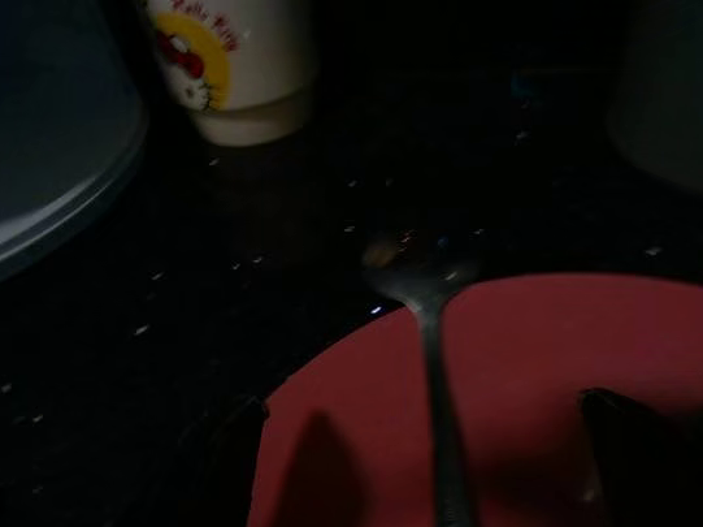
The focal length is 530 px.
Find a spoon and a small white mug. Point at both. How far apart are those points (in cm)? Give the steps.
Spoon: pixel (419, 289), depth ~ 18.7 cm
Small white mug: pixel (237, 59), depth ~ 23.5 cm
Difference in the image plane ~ 13.1 cm
Depth difference = 23.5 - 18.7 = 4.8 cm
Straight-line distance = sqrt(difference in the image plane**2 + depth difference**2) = sqrt(13.1**2 + 4.8**2) = 14.0 cm
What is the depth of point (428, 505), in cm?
12.5
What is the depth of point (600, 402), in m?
0.101
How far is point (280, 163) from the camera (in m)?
0.254
